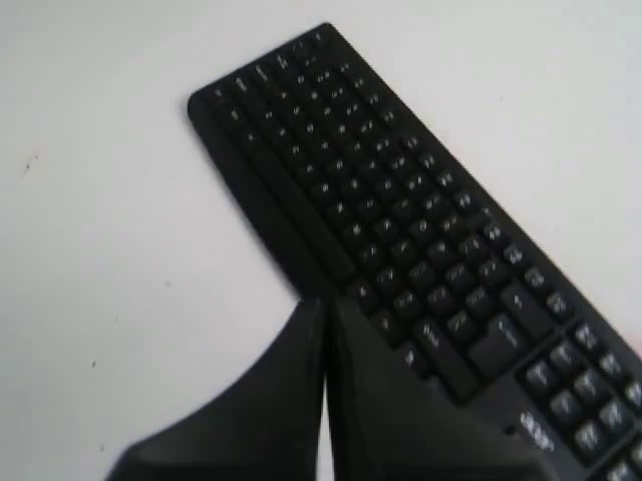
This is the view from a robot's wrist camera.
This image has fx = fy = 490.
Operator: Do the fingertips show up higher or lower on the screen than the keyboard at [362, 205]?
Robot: Lower
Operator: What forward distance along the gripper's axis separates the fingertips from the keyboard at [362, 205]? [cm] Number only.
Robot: 21.8
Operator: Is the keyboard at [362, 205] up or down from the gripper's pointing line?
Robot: down
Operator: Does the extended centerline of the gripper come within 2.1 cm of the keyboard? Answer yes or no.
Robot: No
